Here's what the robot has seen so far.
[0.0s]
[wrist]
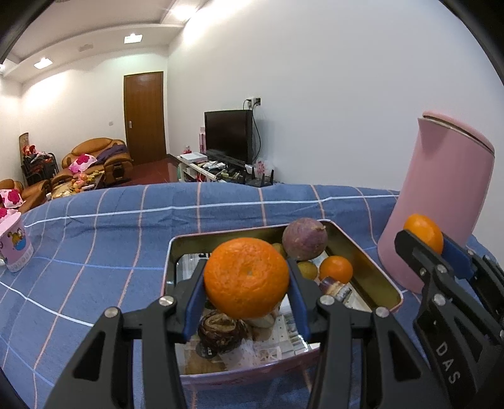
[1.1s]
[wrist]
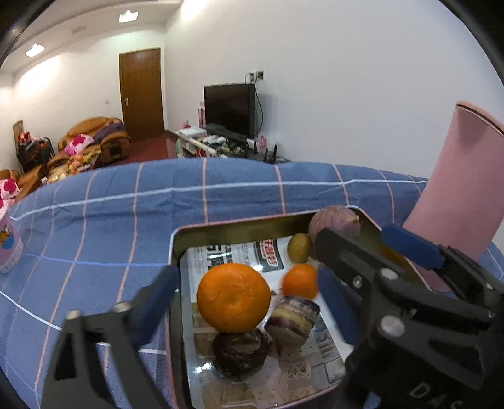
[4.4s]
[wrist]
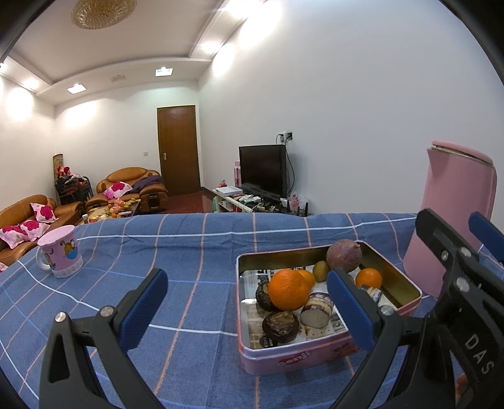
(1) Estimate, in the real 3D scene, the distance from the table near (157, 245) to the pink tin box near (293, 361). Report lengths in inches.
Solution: Between the table near (157, 245) and the pink tin box near (293, 361), the distance is 11.5 inches.
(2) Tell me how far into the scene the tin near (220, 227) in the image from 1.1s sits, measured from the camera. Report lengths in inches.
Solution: The picture puts the tin near (220, 227) in the image from 1.1s at a depth of 6.7 inches.
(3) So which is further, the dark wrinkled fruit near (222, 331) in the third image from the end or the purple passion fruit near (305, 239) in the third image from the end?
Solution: Between the dark wrinkled fruit near (222, 331) in the third image from the end and the purple passion fruit near (305, 239) in the third image from the end, the more distant from the lens is the purple passion fruit.
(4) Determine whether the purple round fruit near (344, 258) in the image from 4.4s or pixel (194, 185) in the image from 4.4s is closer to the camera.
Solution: Between the purple round fruit near (344, 258) in the image from 4.4s and pixel (194, 185) in the image from 4.4s, the lens is nearest to the purple round fruit near (344, 258) in the image from 4.4s.
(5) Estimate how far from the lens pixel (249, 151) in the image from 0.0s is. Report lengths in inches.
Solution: Pixel (249, 151) in the image from 0.0s sits 58.2 inches from the camera.
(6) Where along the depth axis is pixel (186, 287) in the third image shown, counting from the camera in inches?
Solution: Pixel (186, 287) in the third image shown lies at roughly 10.1 inches from the camera.
